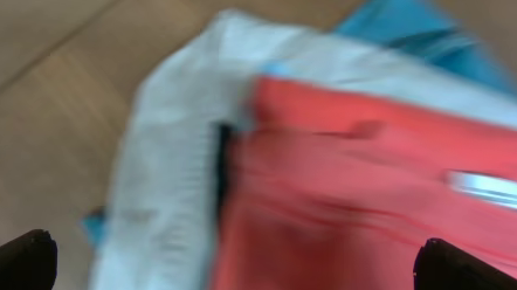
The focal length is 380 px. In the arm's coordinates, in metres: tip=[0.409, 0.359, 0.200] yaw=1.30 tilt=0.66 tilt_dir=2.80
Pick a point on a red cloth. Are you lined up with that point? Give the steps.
Red cloth: at (343, 197)
Going straight down, the gripper lands at: (226, 225)
Gap right in the picture ≈ 0.055 m
Gap up in the picture ≈ 0.013 m
Picture right, in the arm's axes = (cos(yaw), sin(yaw)) = (cos(1.30), sin(1.30)) = (0.267, 0.964)
Picture up, in the arm's axes = (-sin(yaw), cos(yaw)) = (-0.964, 0.267)
Move = gap right × picture right + gap up × picture up = 0.055 × (0.267, 0.964) + 0.013 × (-0.964, 0.267) = (0.002, 0.056) m
Goal = tip + move = (0.409, 0.359) + (0.002, 0.056) = (0.411, 0.415) m
Length of the move = √(0.002² + 0.056²) = 0.056 m
Lined up (within 0.02 m)? 0.056 ≥ 0.02, so no
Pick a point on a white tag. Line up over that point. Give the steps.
White tag: at (514, 194)
Going straight down, the gripper lands at: (226, 225)
Gap right in the picture ≈ 0.144 m
Gap up in the picture ≈ 0.015 m
Picture right, in the arm's axes = (cos(yaw), sin(yaw)) = (cos(1.30), sin(1.30)) = (0.267, 0.964)
Picture up, in the arm's axes = (-sin(yaw), cos(yaw)) = (-0.964, 0.267)
Move = gap right × picture right + gap up × picture up = 0.144 × (0.267, 0.964) + 0.015 × (-0.964, 0.267) = (0.024, 0.143) m
Goal = tip + move = (0.409, 0.359) + (0.024, 0.143) = (0.433, 0.502) m
Length of the move = √(0.024² + 0.143²) = 0.145 m
Lined up before the move (within 0.02 m)? 0.145 ≥ 0.02, so no
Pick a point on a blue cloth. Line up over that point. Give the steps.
Blue cloth: at (399, 22)
Going straight down, the gripper lands at: (226, 225)
Gap right in the picture ≈ 0.133 m
Gap up in the picture ≈ 0.145 m
Picture right, in the arm's axes = (cos(yaw), sin(yaw)) = (cos(1.30), sin(1.30)) = (0.267, 0.964)
Picture up, in the arm's axes = (-sin(yaw), cos(yaw)) = (-0.964, 0.267)
Move = gap right × picture right + gap up × picture up = 0.133 × (0.267, 0.964) + 0.145 × (-0.964, 0.267) = (-0.104, 0.167) m
Goal = tip + move = (0.409, 0.359) + (-0.104, 0.167) = (0.305, 0.526) m
Length of the move = √((-0.104)² + 0.167²) = 0.197 m
Lined up before the move (within 0.02 m)? 0.197 ≥ 0.02, so no
